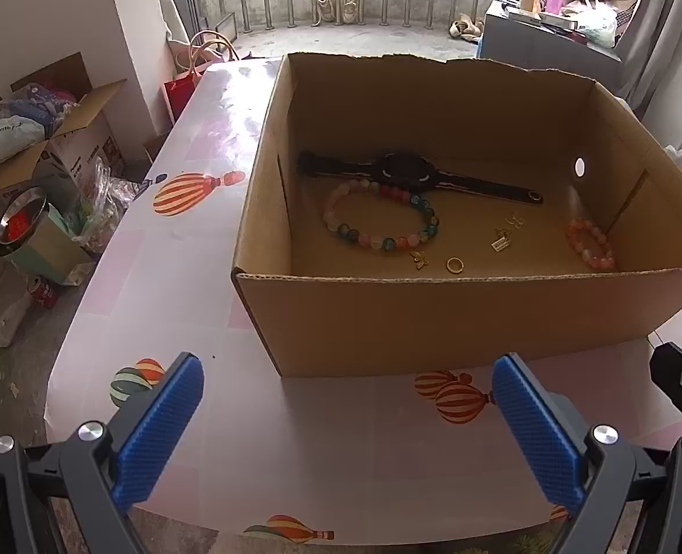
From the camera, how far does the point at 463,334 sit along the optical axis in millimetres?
165

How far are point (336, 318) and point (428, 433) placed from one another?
0.323 feet

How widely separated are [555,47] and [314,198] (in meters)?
1.23

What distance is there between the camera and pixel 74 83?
737 mm

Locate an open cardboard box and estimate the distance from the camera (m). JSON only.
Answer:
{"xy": [460, 323], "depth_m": 0.154}

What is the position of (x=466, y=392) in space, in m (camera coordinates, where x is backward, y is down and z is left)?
(-0.201, 0.071, -0.076)

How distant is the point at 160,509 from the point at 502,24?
1.43 m

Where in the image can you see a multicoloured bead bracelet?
(380, 220)

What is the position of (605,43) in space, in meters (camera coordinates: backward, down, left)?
(-0.870, -0.886, -1.028)

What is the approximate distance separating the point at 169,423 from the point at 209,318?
6.18 inches

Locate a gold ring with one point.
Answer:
(455, 265)

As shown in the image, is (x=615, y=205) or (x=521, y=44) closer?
(x=615, y=205)

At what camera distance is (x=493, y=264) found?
0.858 feet

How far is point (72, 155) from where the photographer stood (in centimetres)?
74.4

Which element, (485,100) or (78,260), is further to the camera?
(78,260)

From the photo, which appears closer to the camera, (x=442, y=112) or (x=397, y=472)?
(x=397, y=472)

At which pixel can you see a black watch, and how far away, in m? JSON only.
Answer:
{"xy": [404, 168], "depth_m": 0.310}

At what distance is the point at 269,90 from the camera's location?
412 mm

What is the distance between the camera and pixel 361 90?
274mm

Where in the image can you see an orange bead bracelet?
[591, 243]

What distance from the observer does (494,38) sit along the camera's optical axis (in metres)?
0.99

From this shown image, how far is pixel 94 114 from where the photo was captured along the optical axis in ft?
2.21
